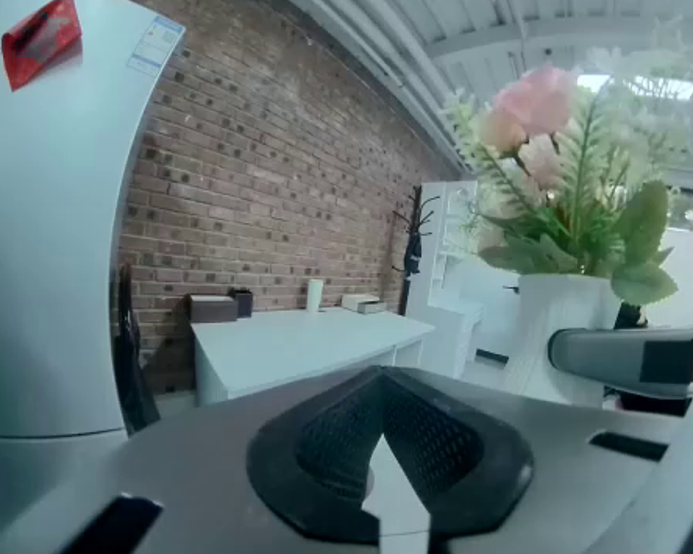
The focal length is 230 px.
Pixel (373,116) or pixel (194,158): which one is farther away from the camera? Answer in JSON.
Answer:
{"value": "pixel (373,116)"}
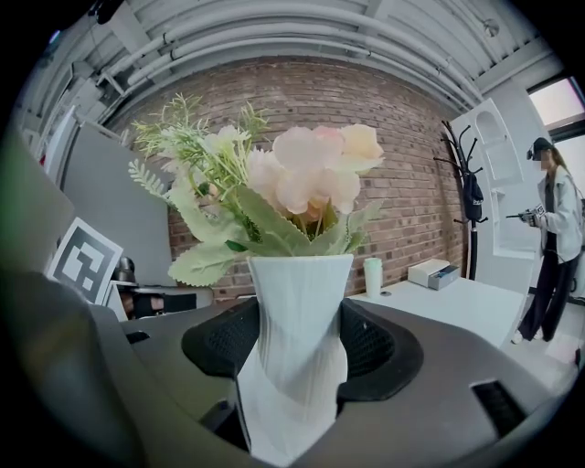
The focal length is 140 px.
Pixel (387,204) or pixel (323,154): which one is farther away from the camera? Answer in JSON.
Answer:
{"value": "pixel (387,204)"}
